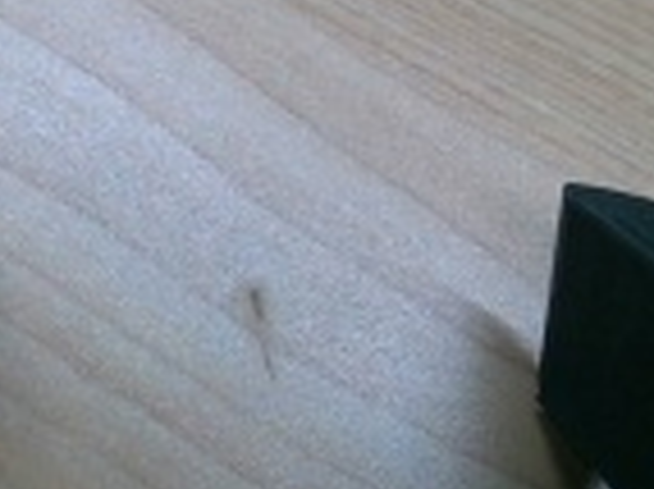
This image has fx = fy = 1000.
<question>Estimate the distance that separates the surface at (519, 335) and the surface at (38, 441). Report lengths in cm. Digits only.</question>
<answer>5.3</answer>
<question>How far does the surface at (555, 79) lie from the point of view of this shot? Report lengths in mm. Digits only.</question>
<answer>132</answer>
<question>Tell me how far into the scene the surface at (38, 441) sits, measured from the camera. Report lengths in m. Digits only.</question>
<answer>0.100</answer>
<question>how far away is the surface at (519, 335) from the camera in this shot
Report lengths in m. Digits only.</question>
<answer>0.114</answer>
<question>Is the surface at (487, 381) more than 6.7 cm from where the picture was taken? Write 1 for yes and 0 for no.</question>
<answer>1</answer>
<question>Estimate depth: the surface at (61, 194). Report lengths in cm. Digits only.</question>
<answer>11.4</answer>
